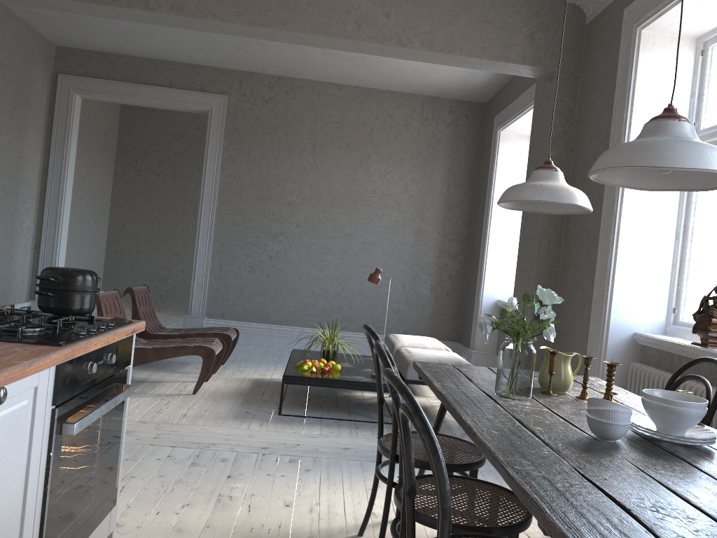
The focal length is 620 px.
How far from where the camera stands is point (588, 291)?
4.20m

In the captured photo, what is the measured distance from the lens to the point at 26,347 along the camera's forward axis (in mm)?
1560

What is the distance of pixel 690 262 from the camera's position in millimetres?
3803

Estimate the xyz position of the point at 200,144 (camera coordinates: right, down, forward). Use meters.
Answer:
(-2.89, -1.95, 9.72)

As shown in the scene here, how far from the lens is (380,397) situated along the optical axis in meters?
2.60

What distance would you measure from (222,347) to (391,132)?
3.65 metres

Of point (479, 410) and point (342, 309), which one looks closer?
point (479, 410)

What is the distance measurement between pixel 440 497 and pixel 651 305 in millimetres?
3043

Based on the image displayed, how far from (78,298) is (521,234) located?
3.82 meters

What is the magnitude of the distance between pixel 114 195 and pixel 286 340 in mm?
4153

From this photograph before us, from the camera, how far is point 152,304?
19.9 feet

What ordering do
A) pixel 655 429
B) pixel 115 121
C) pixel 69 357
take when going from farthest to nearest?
pixel 115 121 → pixel 655 429 → pixel 69 357

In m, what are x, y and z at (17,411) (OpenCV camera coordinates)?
(-0.85, 0.33, 1.43)

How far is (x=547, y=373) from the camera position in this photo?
243cm

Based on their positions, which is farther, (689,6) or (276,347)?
(276,347)

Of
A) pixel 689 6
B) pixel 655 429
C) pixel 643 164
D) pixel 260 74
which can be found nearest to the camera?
pixel 643 164

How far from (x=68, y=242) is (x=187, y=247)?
187cm

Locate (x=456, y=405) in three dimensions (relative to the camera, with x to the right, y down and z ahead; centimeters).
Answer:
(23, 44, 202)

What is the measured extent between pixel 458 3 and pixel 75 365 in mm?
3947

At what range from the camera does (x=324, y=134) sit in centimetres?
758

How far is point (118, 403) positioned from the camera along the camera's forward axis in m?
2.02

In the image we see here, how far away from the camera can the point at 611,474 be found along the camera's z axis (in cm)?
144

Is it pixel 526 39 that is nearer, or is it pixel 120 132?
pixel 526 39
